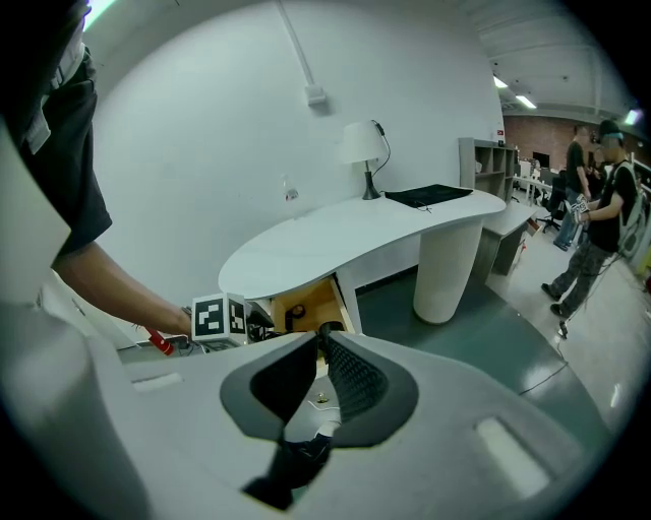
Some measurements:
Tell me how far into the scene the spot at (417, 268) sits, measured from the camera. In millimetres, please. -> 1236 millimetres.
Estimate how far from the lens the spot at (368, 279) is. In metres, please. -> 1.190 metres.
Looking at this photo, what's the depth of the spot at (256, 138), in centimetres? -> 61.0 centimetres.
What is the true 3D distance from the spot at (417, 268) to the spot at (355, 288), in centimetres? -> 59.1 centimetres.
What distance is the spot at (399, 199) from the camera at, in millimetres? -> 620 millimetres.
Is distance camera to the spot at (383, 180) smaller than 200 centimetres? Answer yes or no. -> Yes.
